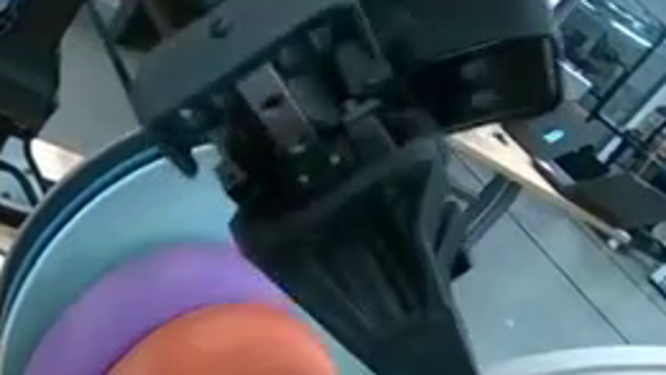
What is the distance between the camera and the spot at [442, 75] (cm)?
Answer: 27.0 centimetres
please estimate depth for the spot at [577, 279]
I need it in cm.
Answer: 501.7 centimetres
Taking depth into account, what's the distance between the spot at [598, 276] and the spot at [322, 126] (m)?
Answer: 5.305 metres
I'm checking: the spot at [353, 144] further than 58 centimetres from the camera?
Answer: no
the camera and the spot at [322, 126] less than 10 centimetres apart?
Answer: no
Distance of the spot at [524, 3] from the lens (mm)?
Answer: 266 millimetres
